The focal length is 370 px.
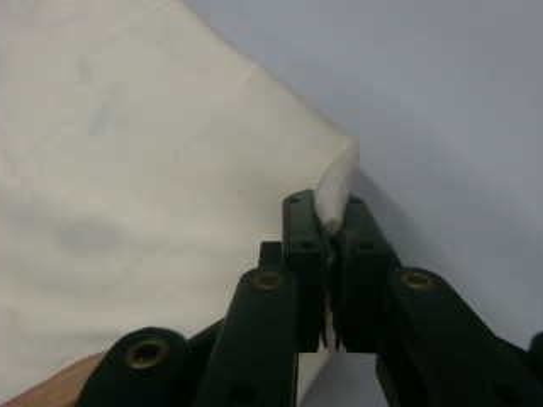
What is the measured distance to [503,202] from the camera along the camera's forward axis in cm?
14.0

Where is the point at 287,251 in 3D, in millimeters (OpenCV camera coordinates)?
(3, 10, 77)

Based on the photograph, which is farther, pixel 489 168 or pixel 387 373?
pixel 489 168

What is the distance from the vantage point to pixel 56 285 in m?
0.125

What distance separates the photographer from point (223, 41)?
184 millimetres

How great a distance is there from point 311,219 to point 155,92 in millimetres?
119

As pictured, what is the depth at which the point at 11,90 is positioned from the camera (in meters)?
0.185

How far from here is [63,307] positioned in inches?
4.71

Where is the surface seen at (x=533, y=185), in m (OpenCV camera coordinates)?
(0.104, -0.007, 0.142)

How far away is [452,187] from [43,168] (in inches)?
6.77

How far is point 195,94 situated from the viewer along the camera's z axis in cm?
16.9

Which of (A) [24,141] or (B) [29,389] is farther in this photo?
(A) [24,141]

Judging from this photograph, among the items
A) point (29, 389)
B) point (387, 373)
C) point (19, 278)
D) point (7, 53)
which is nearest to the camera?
point (387, 373)

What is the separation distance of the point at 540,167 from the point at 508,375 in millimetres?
129

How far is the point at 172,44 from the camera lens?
7.29 inches

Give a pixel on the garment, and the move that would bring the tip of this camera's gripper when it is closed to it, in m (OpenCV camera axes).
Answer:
[95, 185], offset (-0.084, -0.014, 0.039)

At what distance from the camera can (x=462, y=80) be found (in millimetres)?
165

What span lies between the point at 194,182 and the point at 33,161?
79 mm
